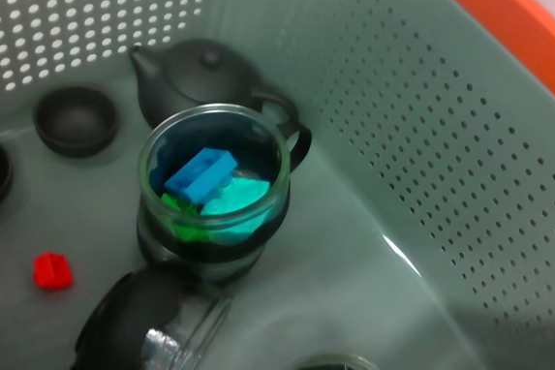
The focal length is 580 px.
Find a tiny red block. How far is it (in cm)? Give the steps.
Location: (52, 269)
Opposite edges: (53, 252), (53, 291)
Size in pixels = 291 - 252 = 39 px
Actual size ≈ 2.1 cm
Distance from the camera = focal length * actual size / size in pixels = 580 * 2.1 / 39 = 31.2 cm
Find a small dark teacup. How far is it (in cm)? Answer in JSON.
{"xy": [76, 119], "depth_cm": 37.3}
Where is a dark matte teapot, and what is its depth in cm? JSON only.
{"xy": [195, 79], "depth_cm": 36.8}
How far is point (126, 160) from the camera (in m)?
0.378
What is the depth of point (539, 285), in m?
0.322
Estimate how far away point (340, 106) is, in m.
0.388
